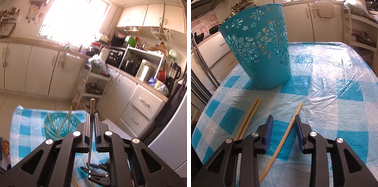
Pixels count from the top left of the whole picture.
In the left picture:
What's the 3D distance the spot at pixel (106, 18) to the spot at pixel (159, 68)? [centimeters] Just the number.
150.2

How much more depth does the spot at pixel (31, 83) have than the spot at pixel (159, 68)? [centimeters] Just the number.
17.0

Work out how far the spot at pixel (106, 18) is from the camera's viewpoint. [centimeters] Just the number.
137.8

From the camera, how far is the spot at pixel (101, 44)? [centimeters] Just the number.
133.2

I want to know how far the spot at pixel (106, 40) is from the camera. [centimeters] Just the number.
139.0

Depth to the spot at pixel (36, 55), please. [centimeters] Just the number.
84.4

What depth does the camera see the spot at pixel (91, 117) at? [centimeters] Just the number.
11.5

